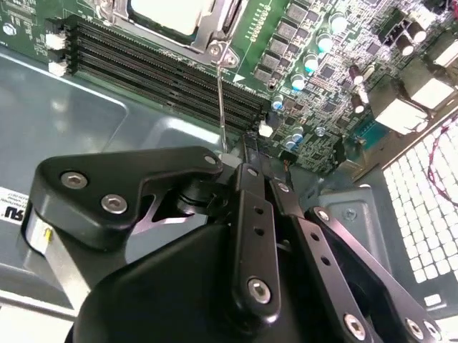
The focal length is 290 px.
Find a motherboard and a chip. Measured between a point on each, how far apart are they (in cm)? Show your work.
Motherboard: at (308, 64), depth: about 17.0 cm
Chip: at (287, 30), depth: about 15.9 cm
Difference across the image: about 2.1 cm
Depth difference = 17.0 - 15.9 = 1.1 cm
Distance = sqrt(difference across the image^2 + depth difference^2) = sqrt(2.1^2 + 1.1^2) = 2.4 cm
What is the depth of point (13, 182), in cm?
15.0
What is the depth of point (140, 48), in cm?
18.6
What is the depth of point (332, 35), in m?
0.163
